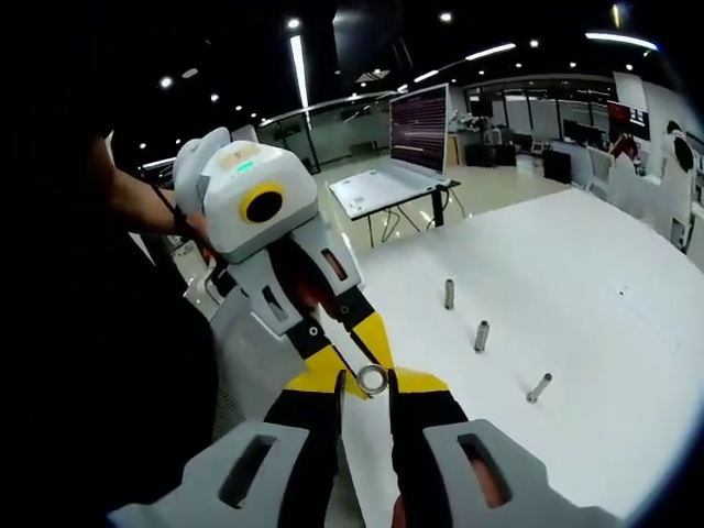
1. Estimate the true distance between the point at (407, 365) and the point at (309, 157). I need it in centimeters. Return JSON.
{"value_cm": 624.9}
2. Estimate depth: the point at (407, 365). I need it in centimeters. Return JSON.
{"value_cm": 31.1}
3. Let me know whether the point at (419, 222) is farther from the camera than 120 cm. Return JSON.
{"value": true}
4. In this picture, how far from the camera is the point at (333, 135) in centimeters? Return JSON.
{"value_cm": 529.5}
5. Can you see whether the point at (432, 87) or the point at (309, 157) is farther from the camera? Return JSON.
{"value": "point at (309, 157)"}
